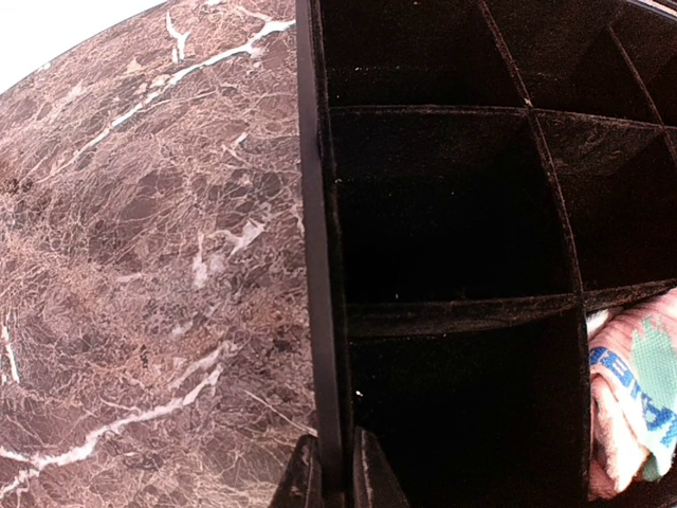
the point at (24, 125) depth ... 0.21 m
depth order the point at (278, 122) vs the point at (142, 24) - farther ... the point at (142, 24)
estimated depth of the point at (632, 138) ... 0.13 m
